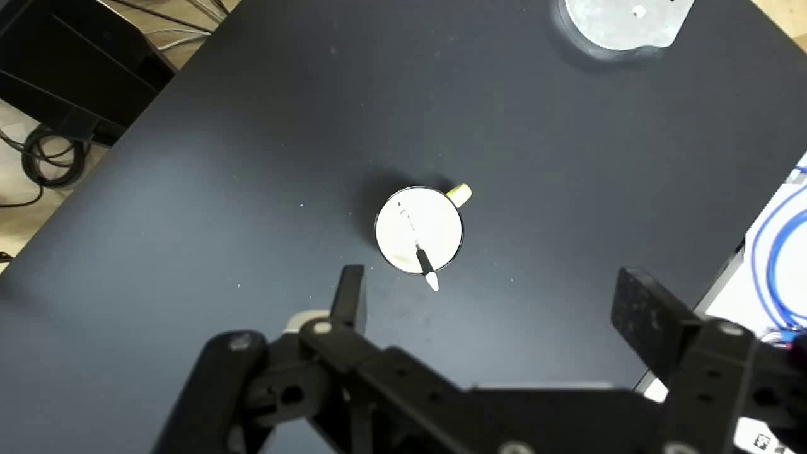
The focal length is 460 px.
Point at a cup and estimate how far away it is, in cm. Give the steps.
Location: (418, 219)
Edges: (375, 232), (463, 228)
Apparent span = √((463 - 375)² + (232 - 228)²) = 88 px
Actual span ≈ 9.5 cm
Distance from the camera = focal length · actual span / apparent span = 460 · 9.5 / 88 = 49.7 cm
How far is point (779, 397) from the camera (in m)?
0.11
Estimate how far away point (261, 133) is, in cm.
55.9
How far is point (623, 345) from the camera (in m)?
0.61
